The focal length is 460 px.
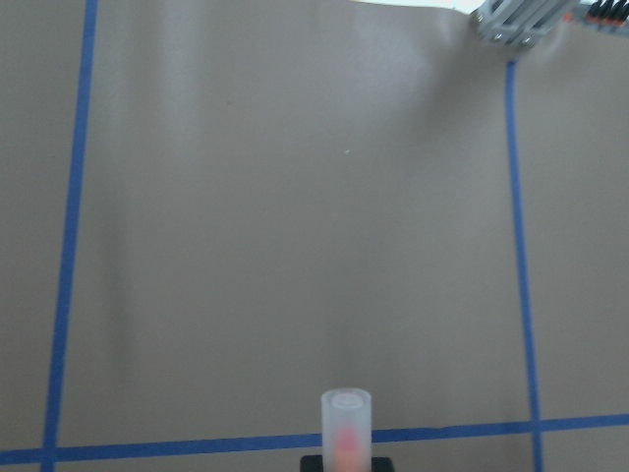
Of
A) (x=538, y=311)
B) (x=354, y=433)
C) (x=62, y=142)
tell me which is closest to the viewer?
(x=354, y=433)

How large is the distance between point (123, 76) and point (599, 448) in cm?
54.3

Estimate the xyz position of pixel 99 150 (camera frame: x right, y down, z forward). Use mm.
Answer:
(-178, -72, 378)

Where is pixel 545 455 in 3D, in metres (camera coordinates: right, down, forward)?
(0.208, 0.195, 0.408)

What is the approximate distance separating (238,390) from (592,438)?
0.328m

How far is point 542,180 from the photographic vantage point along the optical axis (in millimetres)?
455

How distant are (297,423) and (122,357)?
0.486 feet

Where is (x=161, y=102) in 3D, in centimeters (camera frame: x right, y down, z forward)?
(-13.2, -11.7, 39.4)

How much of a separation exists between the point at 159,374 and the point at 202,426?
53mm

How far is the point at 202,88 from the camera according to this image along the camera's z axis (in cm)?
40.3

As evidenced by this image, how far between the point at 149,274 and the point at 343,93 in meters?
0.238

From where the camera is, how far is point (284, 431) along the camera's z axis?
368 millimetres

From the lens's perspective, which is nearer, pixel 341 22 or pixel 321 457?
pixel 321 457

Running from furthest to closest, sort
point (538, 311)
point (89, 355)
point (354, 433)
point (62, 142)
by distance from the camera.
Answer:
point (538, 311), point (62, 142), point (89, 355), point (354, 433)

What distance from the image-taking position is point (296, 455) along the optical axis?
36.7cm

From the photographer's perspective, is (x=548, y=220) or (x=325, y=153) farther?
(x=548, y=220)

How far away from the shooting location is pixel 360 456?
150mm

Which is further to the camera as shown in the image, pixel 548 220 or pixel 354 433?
pixel 548 220

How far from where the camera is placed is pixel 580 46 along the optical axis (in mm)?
488

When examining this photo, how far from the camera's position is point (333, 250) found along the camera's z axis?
0.402 meters

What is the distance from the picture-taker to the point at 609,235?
0.460 m

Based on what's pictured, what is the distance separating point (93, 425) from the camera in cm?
34.2

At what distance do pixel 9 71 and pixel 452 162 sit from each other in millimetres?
395
